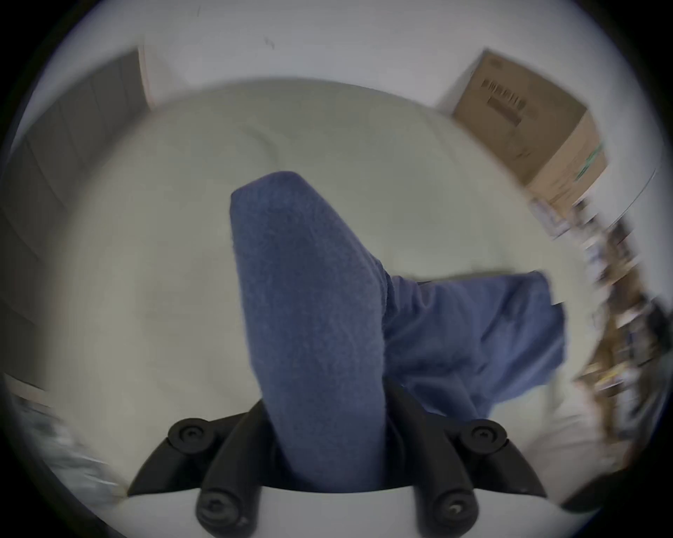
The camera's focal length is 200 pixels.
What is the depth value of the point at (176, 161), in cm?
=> approx. 24.4 centimeters
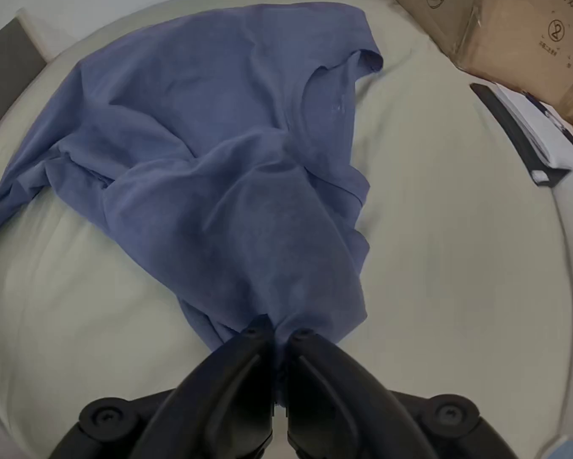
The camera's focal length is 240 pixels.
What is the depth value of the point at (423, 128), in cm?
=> approx. 18.5 centimeters
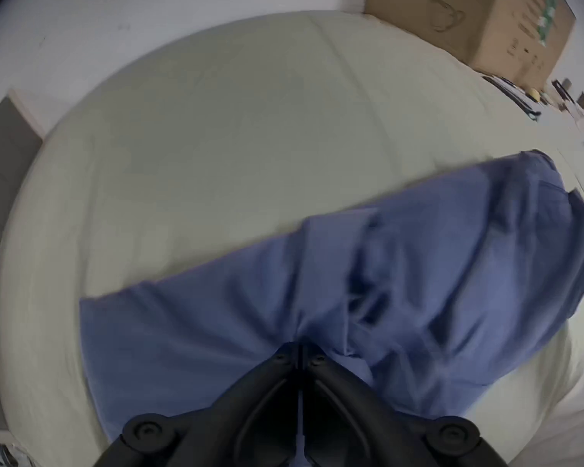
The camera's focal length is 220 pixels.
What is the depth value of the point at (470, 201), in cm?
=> approx. 13.3 centimeters
